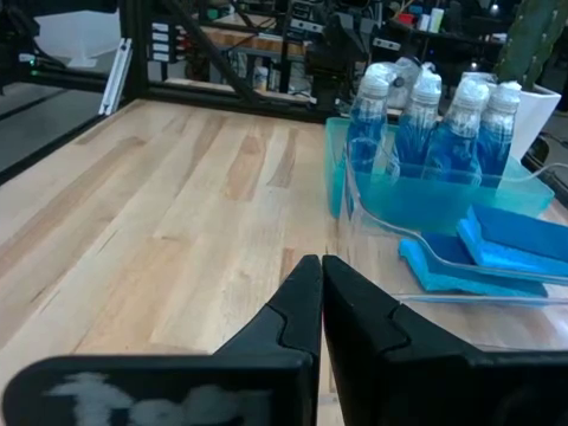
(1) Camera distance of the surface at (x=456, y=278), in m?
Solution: 0.338 m
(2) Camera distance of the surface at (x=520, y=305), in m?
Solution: 0.354 m
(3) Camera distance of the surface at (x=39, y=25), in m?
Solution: 0.766 m
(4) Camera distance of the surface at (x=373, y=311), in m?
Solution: 0.072 m
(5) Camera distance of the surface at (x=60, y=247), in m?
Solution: 0.354 m
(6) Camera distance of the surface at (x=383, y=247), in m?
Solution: 0.412 m
